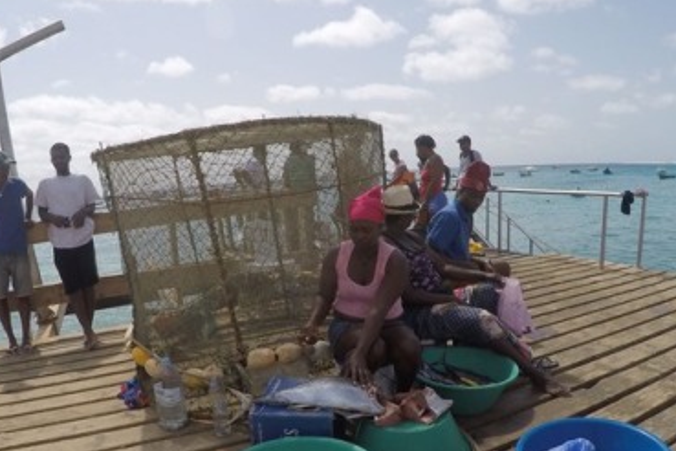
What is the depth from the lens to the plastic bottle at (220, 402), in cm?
351.8
